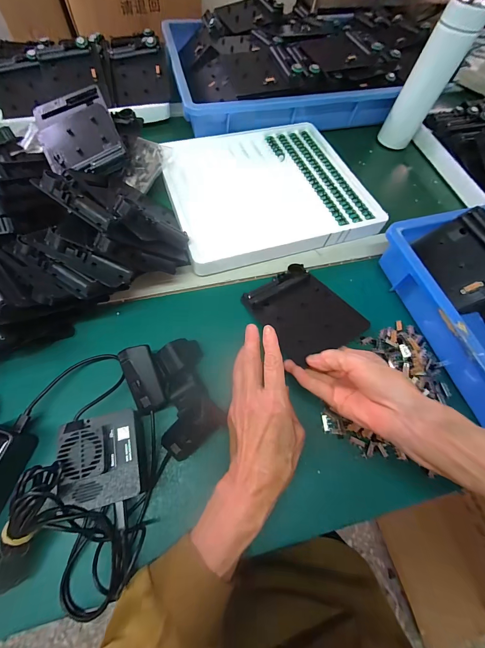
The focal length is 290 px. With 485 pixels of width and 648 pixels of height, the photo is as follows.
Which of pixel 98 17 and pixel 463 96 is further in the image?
pixel 98 17

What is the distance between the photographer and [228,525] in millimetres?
263

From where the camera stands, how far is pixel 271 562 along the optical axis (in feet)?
1.47

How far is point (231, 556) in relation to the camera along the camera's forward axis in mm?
256

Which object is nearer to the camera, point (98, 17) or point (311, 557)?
point (311, 557)

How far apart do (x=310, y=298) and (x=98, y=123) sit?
42.0cm

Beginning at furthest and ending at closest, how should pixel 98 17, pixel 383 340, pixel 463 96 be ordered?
1. pixel 98 17
2. pixel 463 96
3. pixel 383 340

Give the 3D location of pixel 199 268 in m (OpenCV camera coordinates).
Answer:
(-0.065, -0.085, 0.402)

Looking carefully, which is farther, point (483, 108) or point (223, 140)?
point (483, 108)

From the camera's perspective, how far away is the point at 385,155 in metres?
0.61

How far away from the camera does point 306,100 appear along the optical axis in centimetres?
50.6

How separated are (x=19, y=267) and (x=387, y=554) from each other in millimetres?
1198

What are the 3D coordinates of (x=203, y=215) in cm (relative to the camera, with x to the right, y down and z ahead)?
(-6.4, -17.6, 43.4)

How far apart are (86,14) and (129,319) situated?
179.2 cm

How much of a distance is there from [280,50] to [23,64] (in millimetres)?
497

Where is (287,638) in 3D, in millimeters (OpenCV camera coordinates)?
(41, 301, 324)

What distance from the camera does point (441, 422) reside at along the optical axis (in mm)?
248

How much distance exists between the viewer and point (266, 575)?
430 millimetres

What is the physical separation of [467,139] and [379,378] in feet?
1.81

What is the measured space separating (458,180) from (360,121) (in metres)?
0.23

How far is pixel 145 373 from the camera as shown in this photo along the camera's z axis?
31.2 cm

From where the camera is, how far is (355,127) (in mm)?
603

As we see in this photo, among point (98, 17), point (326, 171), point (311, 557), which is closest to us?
point (311, 557)
